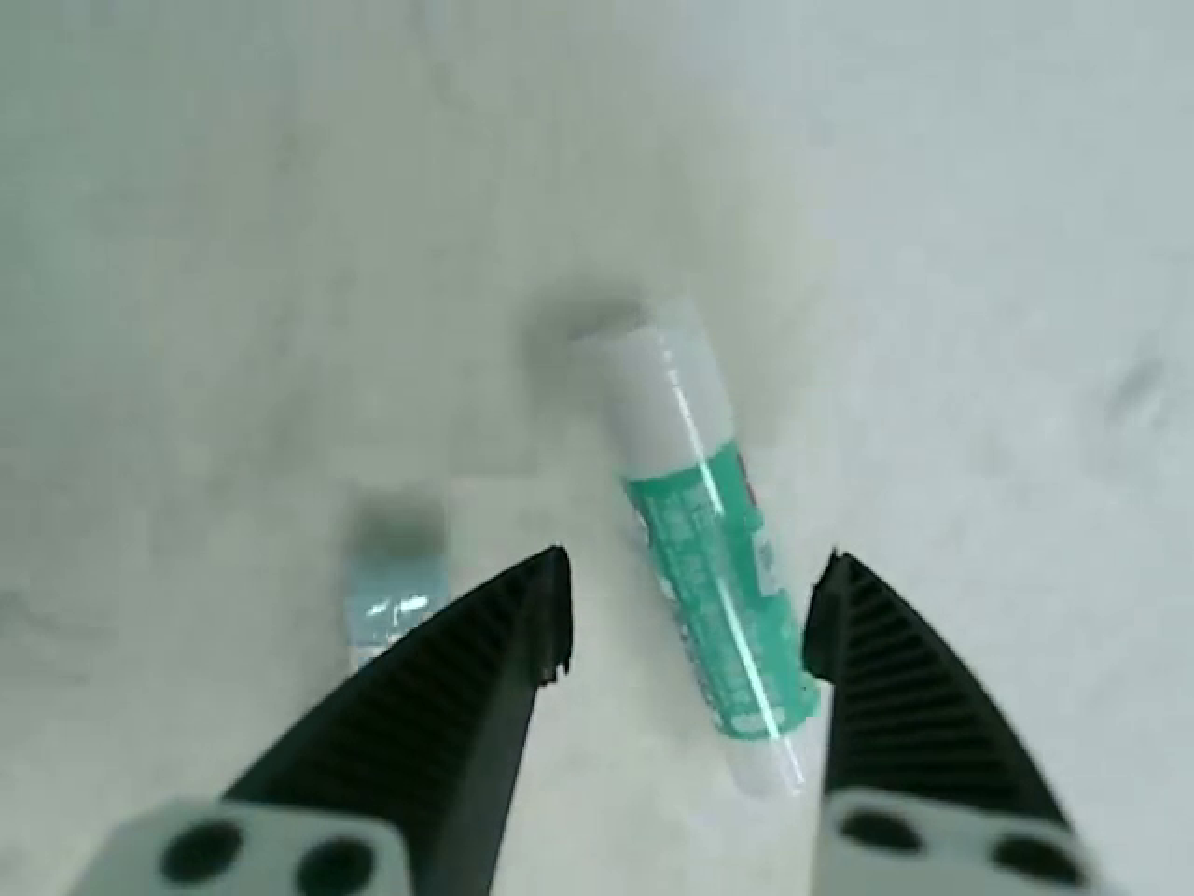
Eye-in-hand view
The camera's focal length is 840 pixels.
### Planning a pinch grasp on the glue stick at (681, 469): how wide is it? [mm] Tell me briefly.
Edge to edge, the glue stick at (681, 469) spans 19 mm.

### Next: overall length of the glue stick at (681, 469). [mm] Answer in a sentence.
Measured along its longest side, the glue stick at (681, 469) is about 83 mm.

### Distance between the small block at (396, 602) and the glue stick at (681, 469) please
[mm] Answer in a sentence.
Measured in 3D, the distance from the small block at (396, 602) to the glue stick at (681, 469) is 48 mm.

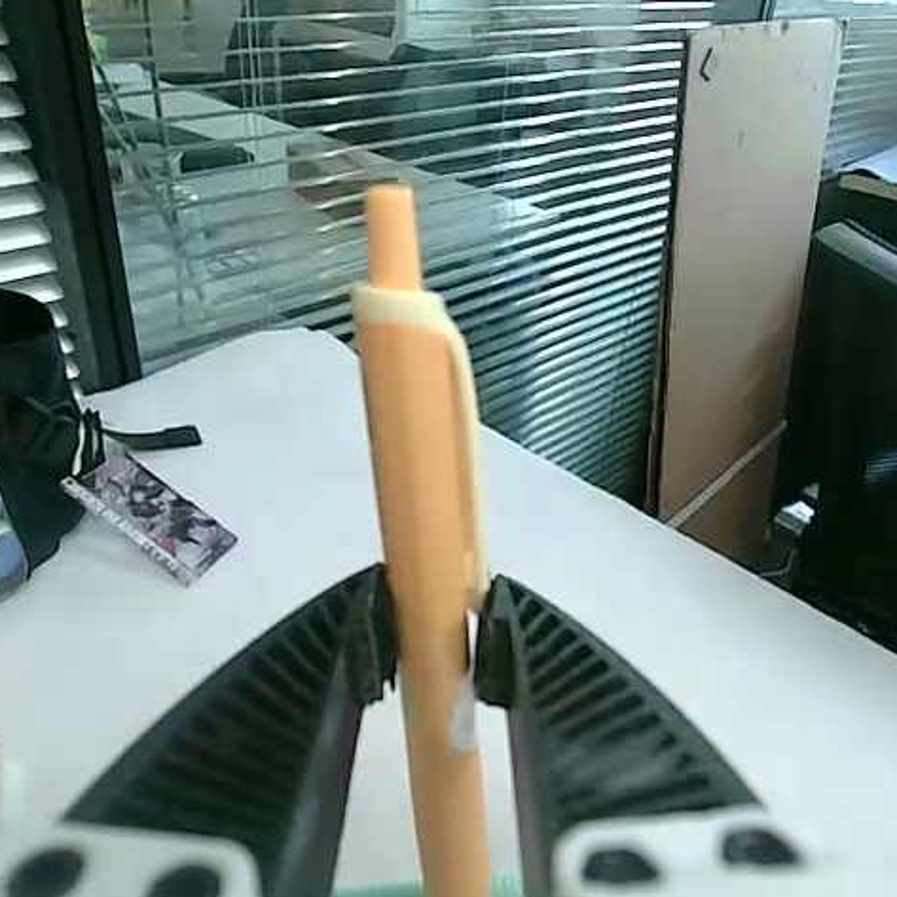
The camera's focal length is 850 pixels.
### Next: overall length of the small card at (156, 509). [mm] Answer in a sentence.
Measured along its longest side, the small card at (156, 509) is about 93 mm.

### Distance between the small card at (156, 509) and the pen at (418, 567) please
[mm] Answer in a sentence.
Measured in 3D, the distance from the small card at (156, 509) to the pen at (418, 567) is 444 mm.

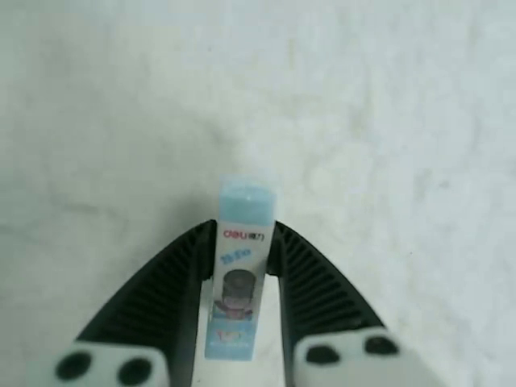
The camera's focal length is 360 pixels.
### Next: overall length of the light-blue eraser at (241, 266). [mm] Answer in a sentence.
Measured along its longest side, the light-blue eraser at (241, 266) is about 64 mm.

